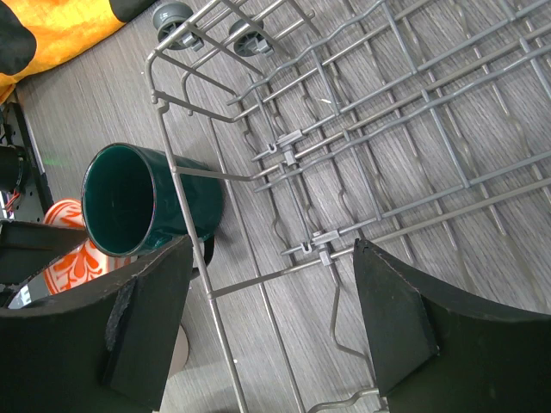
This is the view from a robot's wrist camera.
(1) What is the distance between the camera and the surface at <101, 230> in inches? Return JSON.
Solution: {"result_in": 11}
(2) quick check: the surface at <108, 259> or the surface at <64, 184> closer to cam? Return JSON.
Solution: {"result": "surface at <108, 259>"}
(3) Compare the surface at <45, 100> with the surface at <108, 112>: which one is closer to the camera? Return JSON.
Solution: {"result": "surface at <108, 112>"}
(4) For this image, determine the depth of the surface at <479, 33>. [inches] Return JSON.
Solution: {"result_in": 9}
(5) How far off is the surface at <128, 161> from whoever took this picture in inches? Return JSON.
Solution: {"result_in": 11}
